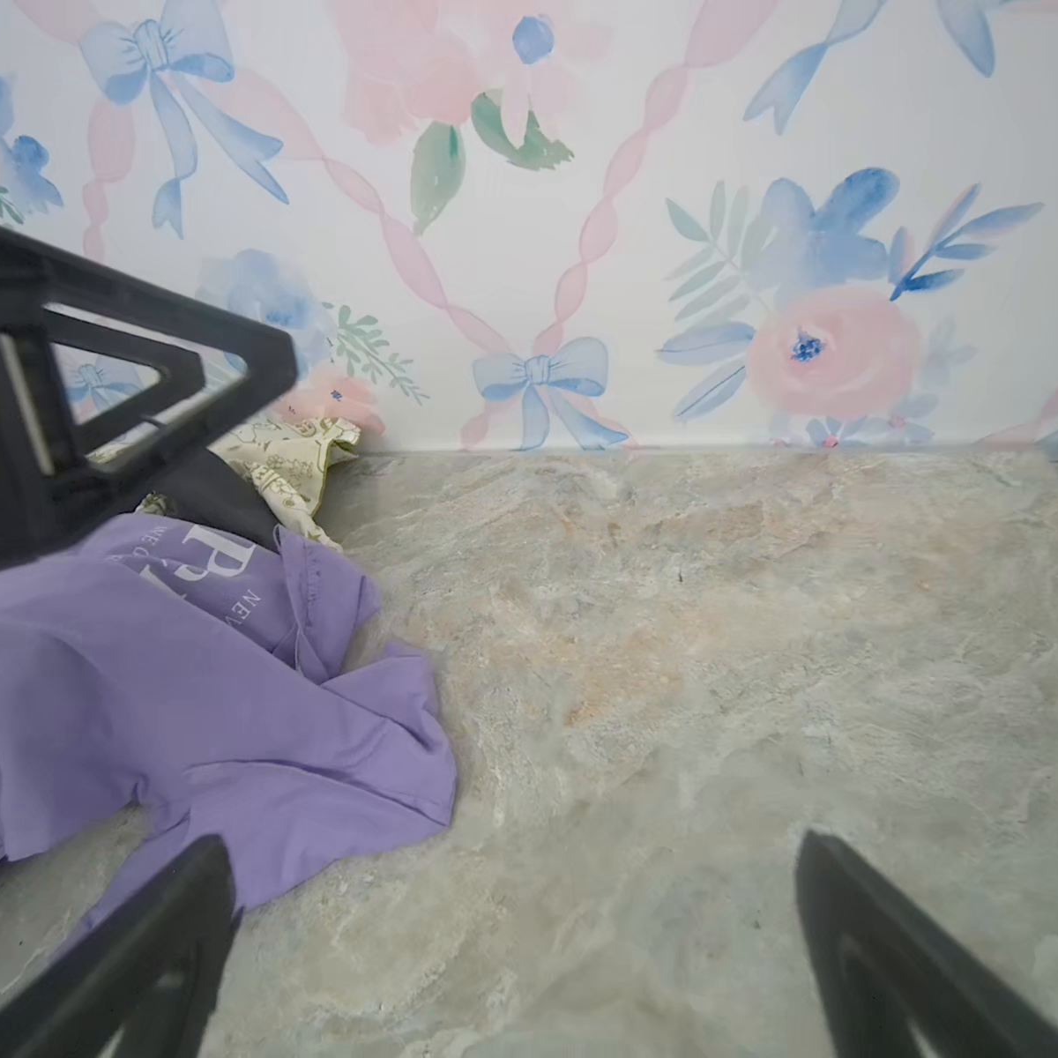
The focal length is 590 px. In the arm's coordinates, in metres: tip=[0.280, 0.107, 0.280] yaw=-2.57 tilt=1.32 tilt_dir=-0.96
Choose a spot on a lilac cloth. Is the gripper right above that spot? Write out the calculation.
Lilac cloth: at (35, 696)
Going straight down, the gripper lands: below the image
Gap right in the image: about -0.289 m
Gap up in the image: about 0.154 m
Image right, in the arm's axes = (cos(yaw), sin(yaw)) = (cos(-2.57), sin(-2.57)) = (-0.841, -0.541)
Image up, in the arm's axes = (-sin(yaw), cos(yaw)) = (0.541, -0.841)
Move = gap right * image right + gap up * image up = -0.289 * (-0.841, -0.541) + 0.154 * (0.541, -0.841) = (0.326, 0.027) m
New position = tip + move = (0.280, 0.107) + (0.326, 0.027) = (0.606, 0.134) m
Length of the move = sqrt(0.326^2 + 0.027^2) = 0.327 m
Lined up (within 0.02 m)? 0.327 >= 0.02, so no
